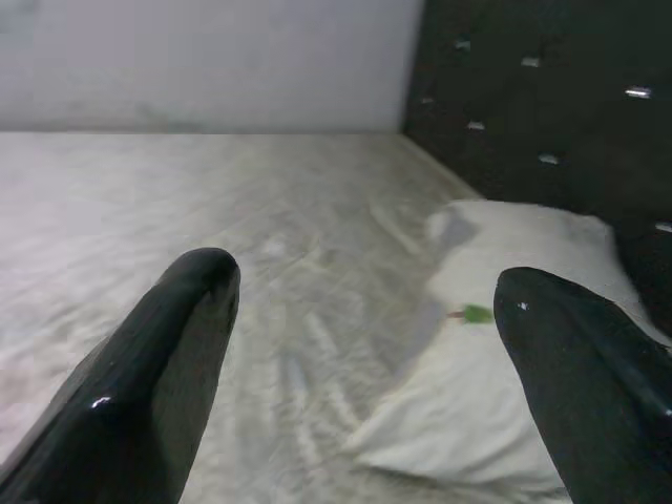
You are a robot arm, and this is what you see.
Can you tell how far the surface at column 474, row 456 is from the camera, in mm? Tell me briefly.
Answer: Along the camera's viewing axis, the surface at column 474, row 456 is 440 mm out.
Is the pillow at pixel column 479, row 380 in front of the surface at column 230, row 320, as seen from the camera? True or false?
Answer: False.
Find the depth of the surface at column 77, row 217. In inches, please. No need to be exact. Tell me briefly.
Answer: The surface at column 77, row 217 lies at roughly 34 in from the camera.
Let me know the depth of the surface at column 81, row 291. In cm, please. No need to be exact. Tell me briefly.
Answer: The surface at column 81, row 291 appears at a camera distance of 68 cm.
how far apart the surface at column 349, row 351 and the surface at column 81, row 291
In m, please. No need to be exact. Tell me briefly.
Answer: Straight-line distance, the surface at column 349, row 351 to the surface at column 81, row 291: 0.44 m.
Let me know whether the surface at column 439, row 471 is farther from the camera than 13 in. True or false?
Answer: True.
